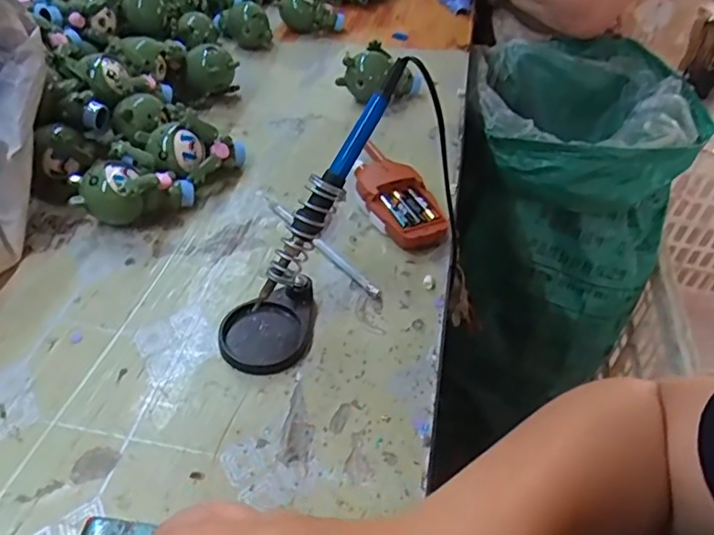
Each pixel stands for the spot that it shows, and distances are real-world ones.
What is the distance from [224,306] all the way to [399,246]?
0.17 m

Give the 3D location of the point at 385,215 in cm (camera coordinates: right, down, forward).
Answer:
(2.7, -4.8, 54.6)

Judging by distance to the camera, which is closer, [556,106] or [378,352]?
[378,352]

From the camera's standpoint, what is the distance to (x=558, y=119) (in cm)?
104.8

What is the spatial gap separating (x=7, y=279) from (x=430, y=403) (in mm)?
367

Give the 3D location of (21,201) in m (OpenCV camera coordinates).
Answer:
(-0.283, -0.056, 0.492)

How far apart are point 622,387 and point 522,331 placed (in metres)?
0.56

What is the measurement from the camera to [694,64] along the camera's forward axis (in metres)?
2.11

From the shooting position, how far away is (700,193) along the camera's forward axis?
3.974ft

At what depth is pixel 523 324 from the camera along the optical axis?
0.88m

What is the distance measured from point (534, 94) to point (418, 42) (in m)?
0.24

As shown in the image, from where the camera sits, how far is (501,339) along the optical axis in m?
0.89

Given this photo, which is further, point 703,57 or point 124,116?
point 703,57

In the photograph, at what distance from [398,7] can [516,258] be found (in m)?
0.49

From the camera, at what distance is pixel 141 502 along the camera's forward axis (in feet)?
1.19

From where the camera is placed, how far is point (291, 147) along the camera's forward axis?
66.0 cm

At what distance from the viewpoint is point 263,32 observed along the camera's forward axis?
32.44 inches

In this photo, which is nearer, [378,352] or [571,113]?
[378,352]

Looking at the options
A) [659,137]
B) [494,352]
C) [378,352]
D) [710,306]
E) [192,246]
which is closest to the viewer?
[378,352]

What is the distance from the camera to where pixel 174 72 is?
698 millimetres

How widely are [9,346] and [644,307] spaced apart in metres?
0.93

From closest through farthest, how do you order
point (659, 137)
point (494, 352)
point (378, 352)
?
point (378, 352), point (659, 137), point (494, 352)

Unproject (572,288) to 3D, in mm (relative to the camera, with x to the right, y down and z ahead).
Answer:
(325, 31, 878)
